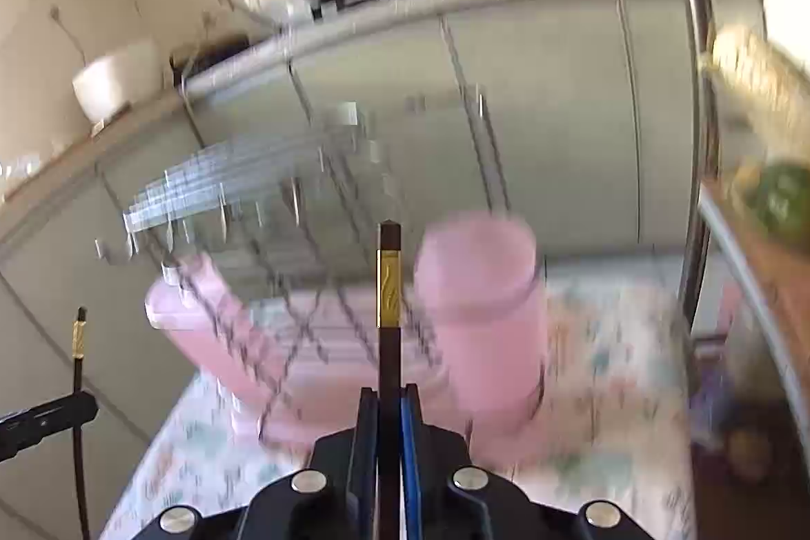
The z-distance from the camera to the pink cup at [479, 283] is one hundred eighty-seven millimetres.
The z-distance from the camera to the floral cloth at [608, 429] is two hundred sixty-eight millimetres.
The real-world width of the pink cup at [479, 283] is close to sixty millimetres.
